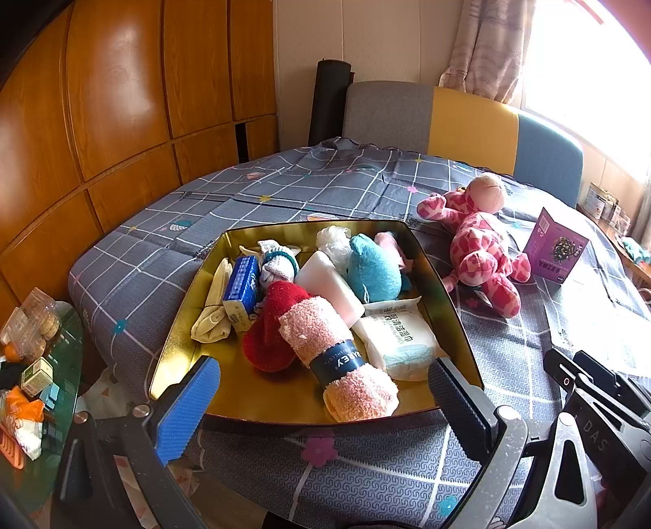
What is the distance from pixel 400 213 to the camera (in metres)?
0.48

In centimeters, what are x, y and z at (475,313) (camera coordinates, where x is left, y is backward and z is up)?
(-19.9, -28.3, -3.8)

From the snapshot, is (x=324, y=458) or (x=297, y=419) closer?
(x=324, y=458)

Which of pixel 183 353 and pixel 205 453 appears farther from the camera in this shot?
pixel 183 353

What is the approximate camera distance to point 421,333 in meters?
0.23

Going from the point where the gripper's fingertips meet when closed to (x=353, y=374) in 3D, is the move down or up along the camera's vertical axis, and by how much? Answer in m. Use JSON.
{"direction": "down", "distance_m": 0.035}

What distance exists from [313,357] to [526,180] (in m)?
1.08

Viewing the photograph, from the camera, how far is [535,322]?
0.856 feet

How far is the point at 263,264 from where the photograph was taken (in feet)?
0.96

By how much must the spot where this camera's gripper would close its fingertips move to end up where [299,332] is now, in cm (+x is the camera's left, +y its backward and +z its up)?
(1.9, -7.3, -0.5)

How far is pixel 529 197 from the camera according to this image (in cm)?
57.8

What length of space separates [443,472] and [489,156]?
3.439 feet

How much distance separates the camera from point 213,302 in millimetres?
276

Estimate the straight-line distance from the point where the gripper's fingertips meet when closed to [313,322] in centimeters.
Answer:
7.5

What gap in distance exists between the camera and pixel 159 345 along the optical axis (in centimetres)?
25.3

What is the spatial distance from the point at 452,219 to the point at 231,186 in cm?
57.1

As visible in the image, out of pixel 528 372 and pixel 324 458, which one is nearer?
pixel 324 458

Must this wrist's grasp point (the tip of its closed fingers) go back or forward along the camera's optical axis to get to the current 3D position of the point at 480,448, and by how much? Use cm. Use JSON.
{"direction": "back", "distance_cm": 7.5}

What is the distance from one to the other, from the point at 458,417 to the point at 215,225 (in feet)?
1.68

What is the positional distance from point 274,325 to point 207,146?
101.9 centimetres

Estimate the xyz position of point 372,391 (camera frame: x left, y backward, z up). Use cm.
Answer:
(-3.8, -17.6, -8.2)

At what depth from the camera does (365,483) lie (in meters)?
0.15

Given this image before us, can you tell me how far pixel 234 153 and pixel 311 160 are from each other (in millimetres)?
501

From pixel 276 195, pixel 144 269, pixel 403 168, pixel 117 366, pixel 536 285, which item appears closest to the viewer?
pixel 117 366

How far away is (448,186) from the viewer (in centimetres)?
60.4

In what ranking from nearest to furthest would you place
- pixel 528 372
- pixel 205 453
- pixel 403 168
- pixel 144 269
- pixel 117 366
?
pixel 205 453 → pixel 528 372 → pixel 117 366 → pixel 144 269 → pixel 403 168

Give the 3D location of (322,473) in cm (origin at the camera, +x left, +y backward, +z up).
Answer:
(0.1, -16.0, -15.3)
